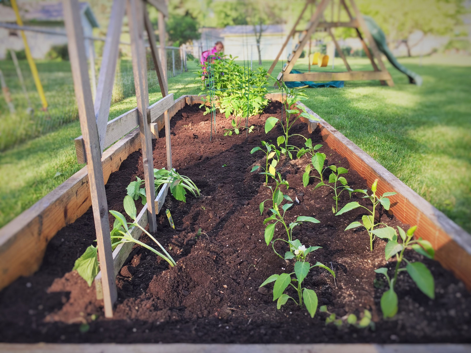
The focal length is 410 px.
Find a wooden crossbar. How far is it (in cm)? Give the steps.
Pixel: (127, 124)
Edges: (76, 152), (173, 98)
Size in the image = √((173 − 76)² + (152 − 98)²) = 111 px
True size ≈ 52.0 cm
Distance from the camera = focal length × true size / size in the image = 410 × 52.0 / 111 = 192.1 cm
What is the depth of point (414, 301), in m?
1.493
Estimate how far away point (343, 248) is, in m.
2.077
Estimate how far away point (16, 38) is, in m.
1.368
